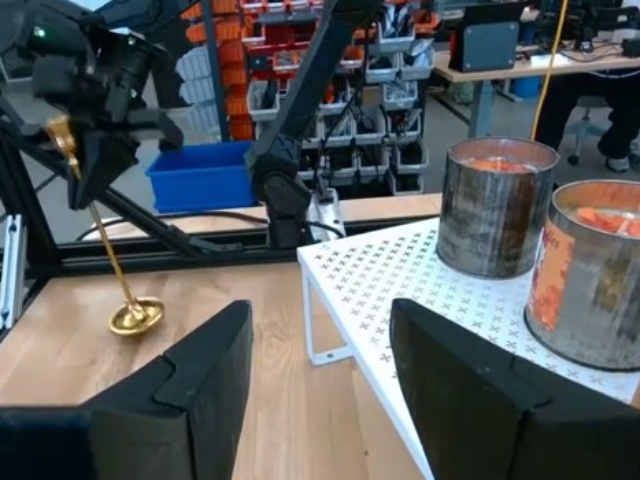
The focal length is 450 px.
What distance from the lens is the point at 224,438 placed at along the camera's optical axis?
0.075 metres

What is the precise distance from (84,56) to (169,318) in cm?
30.7

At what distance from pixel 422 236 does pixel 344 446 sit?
0.195 metres

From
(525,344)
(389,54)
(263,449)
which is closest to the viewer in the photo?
(525,344)

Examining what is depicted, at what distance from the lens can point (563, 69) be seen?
6.627 ft

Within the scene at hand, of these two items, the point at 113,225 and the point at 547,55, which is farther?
the point at 547,55

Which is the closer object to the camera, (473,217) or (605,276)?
(605,276)

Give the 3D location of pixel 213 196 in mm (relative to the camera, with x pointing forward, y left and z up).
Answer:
(2276, 564, 226)

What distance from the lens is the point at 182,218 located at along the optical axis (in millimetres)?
765

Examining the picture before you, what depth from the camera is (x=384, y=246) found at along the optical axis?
39.9 cm

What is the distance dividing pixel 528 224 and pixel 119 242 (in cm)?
56.9

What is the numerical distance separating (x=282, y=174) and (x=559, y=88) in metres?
2.576

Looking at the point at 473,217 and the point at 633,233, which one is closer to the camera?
the point at 633,233

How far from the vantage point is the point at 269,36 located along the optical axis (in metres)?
2.073

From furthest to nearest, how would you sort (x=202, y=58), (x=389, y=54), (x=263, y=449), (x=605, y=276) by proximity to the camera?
1. (x=202, y=58)
2. (x=389, y=54)
3. (x=263, y=449)
4. (x=605, y=276)

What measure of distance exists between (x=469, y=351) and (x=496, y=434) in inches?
0.60

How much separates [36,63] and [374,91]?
1.947m

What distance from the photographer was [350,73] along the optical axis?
2.081 m

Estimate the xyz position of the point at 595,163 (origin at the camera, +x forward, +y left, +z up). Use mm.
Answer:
(2934, -1715, 477)

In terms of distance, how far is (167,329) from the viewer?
1.699ft

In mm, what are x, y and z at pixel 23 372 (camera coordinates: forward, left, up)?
(462, 332, -149)

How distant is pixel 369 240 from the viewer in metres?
0.407

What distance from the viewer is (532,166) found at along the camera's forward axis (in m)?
0.344
